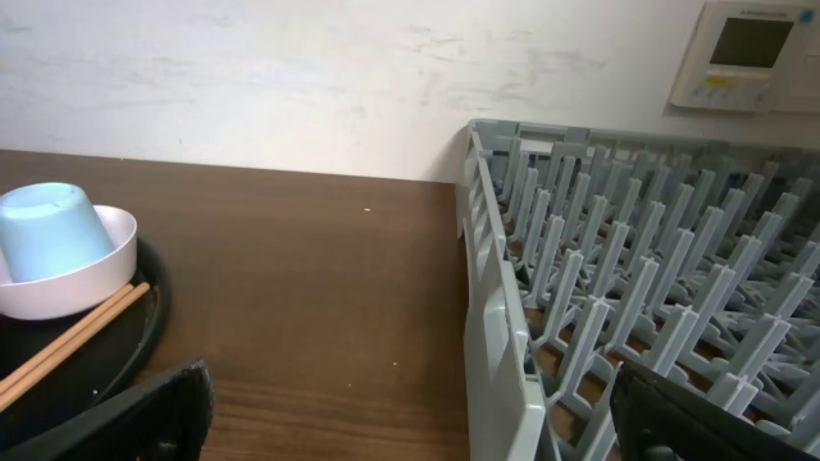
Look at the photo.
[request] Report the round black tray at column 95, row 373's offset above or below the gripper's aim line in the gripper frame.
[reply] For the arm to point straight at the round black tray at column 95, row 373, its up/down shift in gripper coordinates is 14.4 centimeters down.
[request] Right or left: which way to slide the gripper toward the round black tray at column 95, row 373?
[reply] Relative to my fingers, the round black tray at column 95, row 373 is on my left.
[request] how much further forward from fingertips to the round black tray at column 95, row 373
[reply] Along where the gripper points, the separation between its tips and the round black tray at column 95, row 373 is 15.0 centimeters.
